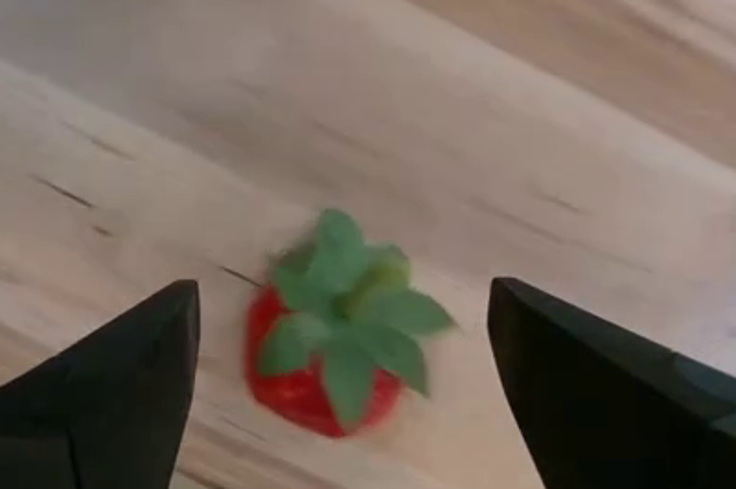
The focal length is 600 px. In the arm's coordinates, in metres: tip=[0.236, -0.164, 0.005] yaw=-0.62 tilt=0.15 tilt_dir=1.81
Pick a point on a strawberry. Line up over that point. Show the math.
Strawberry: pixel (330, 337)
Going straight down, the gripper lands at: (355, 263)
Gap right in the image ~ -0.005 m
Gap up in the image ~ -0.015 m
Image right, in the arm's axes = (cos(yaw), sin(yaw)) = (cos(-0.62), sin(-0.62)) = (0.814, -0.581)
Image up, in the arm's axes = (-sin(yaw), cos(yaw)) = (0.581, 0.814)
Move = gap right * image right + gap up * image up = -0.005 * (0.814, -0.581) + (-0.015) * (0.581, 0.814) = (-0.013, -0.009) m
New position = tip + move = (0.236, -0.164) + (-0.013, -0.009) = (0.223, -0.173) m
Length of the move = sqrt((-0.013)**2 + (-0.009)**2) = 0.016 m
Lined up before the move (within 0.02 m)? 0.016 < 0.02, so yes
